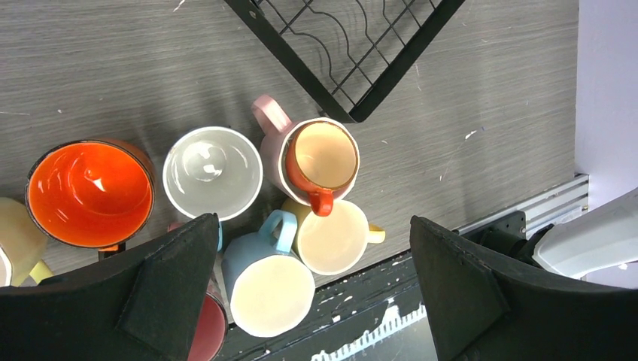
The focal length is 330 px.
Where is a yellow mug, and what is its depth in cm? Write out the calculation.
Pixel: (333, 237)
Edge pixels: (296, 252), (354, 204)
Size in the image = √((354 - 296)² + (252 - 204)²) = 75 px
True size ≈ 7.7 cm
Depth = focal length × true size / size in the image = 330 × 7.7 / 75 = 33.9 cm
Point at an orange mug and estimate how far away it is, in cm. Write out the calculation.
Pixel: (322, 156)
Edge pixels: (290, 143), (348, 184)
Size in the image = √((348 - 290)² + (184 - 143)²) = 71 px
True size ≈ 6.2 cm
Depth = focal length × true size / size in the image = 330 × 6.2 / 71 = 28.8 cm
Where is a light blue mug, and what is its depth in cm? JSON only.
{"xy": [268, 281], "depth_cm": 30.3}
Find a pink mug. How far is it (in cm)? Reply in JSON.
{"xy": [280, 128], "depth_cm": 29.4}
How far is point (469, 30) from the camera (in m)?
0.490
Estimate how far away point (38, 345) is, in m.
0.057
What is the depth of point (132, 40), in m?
0.320
